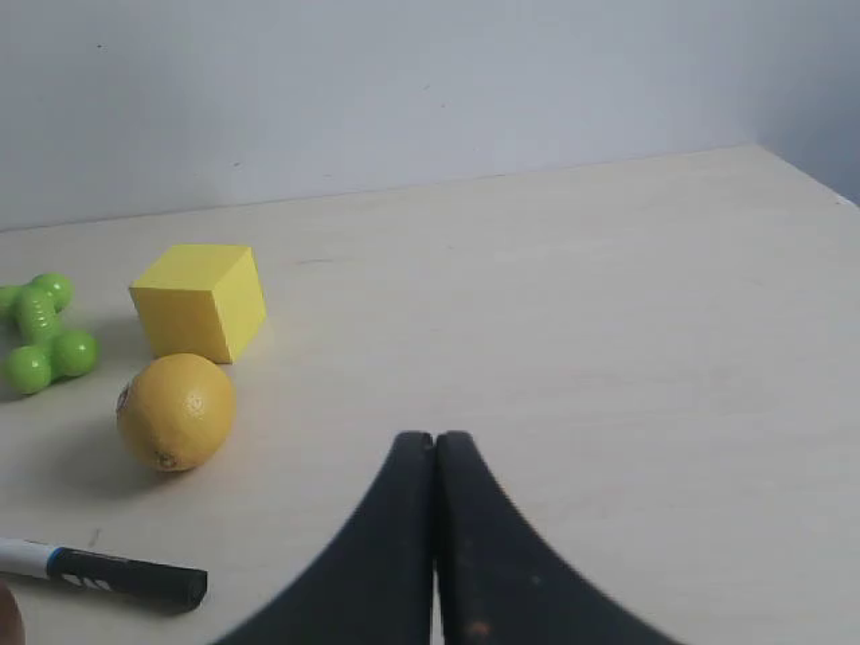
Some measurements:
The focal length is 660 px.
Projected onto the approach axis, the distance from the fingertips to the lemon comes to 19.7 cm.
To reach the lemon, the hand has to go left.
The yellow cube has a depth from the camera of 42.4 cm.
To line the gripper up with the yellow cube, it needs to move 14.4 cm left.
